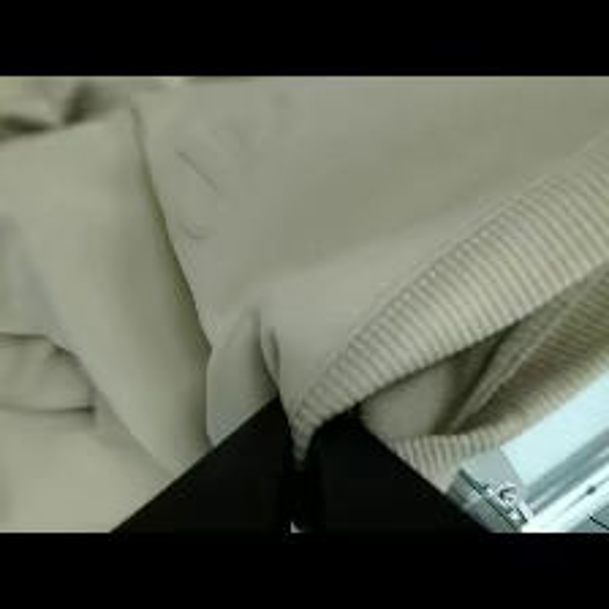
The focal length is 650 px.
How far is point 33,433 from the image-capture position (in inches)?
14.52

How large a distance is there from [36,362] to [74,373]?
2.1cm

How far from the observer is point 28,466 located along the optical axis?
14.54 inches

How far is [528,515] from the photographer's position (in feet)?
1.465

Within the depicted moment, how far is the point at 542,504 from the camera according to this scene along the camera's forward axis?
46.6 cm

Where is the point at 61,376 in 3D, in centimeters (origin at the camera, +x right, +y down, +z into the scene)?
(-12.2, 3.4, 35.7)

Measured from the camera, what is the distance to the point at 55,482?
0.374 meters

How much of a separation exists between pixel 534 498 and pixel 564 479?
0.084 feet

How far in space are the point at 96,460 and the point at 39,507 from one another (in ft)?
0.132

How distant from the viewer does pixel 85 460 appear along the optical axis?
377mm

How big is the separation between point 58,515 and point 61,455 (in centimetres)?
3.5

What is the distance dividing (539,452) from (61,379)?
324mm

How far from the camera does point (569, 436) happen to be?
0.460 meters

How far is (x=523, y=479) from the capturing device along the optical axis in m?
0.462

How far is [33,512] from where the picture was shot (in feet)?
1.217

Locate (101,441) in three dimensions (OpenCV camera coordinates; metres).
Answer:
(-0.105, 0.073, 0.377)

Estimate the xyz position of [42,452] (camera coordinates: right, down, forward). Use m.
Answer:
(-0.137, 0.078, 0.371)
